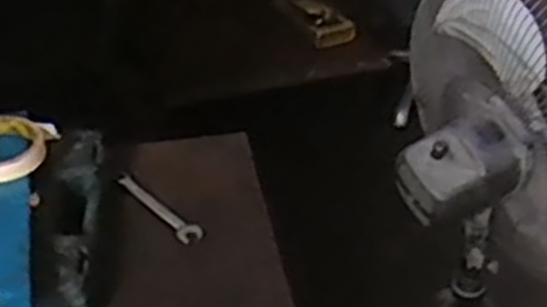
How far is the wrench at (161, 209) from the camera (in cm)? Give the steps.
Opposite edges: (117, 179), (199, 240)
Actual size parallel to the image plane ≈ 11.4 cm
Apparent size = sqrt((199 - 117)^2 + (240 - 179)^2) = 102 px
Focal length ≈ 900 px
Depth = focal length * actual size / apparent size = 900 * 11.4 / 102 = 100.6 cm
